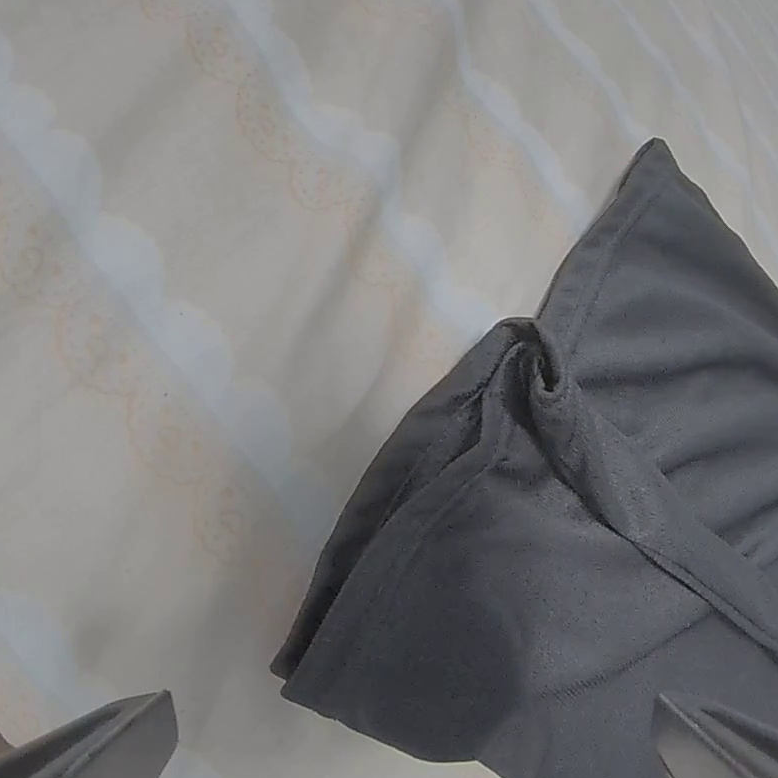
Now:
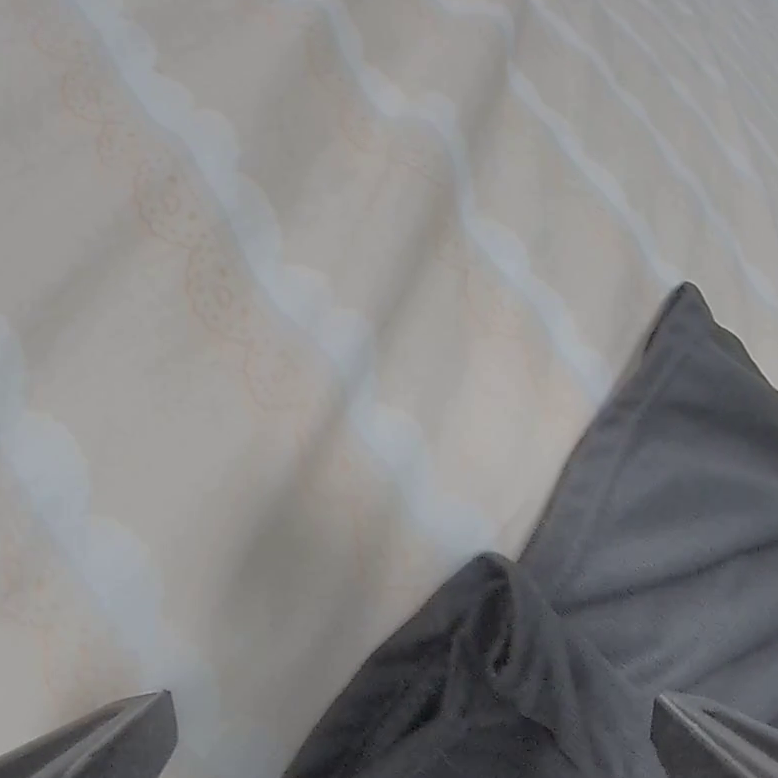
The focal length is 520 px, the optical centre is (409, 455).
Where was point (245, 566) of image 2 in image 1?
[303, 336]
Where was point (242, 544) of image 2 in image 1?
[300, 318]
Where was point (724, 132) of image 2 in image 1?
[691, 17]
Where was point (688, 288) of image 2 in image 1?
[656, 142]
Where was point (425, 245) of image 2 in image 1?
[432, 90]
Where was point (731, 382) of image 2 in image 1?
[695, 223]
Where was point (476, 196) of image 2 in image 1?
[471, 54]
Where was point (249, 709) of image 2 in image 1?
[312, 457]
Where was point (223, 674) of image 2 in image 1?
[289, 427]
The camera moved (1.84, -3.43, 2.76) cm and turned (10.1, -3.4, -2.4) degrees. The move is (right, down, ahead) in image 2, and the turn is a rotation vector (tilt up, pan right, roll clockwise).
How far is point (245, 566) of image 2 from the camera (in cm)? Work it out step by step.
In image 1: (303, 336)
Lens distortion: small
With the camera's turn undone = (303, 336) rotated by (-10.1, 3.4, 2.4) degrees = (340, 427)
Shift in y = 427 - 566 = -139 px
Pixels from centre = 427 - 455 = -28 px
Depth = (focal length * move down - pixels from centre * move ahead) / shift = (520 * (-3.43) - (-28) * 2.76) / (-139) = (-1783.6 - (-77.28)) / (-139) = -1706.32 / (-139) = 12.3 cm
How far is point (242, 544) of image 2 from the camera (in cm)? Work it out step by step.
In image 1: (300, 318)
Lens distortion: small
With the camera's turn undone = (300, 318) rotated by (-10.1, 3.4, 2.4) degrees = (338, 410)
Shift in y = 410 - 544 = -134 px
Pixels from centre = 410 - 455 = -45 px
Depth = (focal length * move down - pixels from centre * move ahead) / shift = (520 * (-3.43) - (-45) * 2.76) / (-134) = (-1783.6 - (-124.2)) / (-134) = -1659.4 / (-134) = 12.4 cm
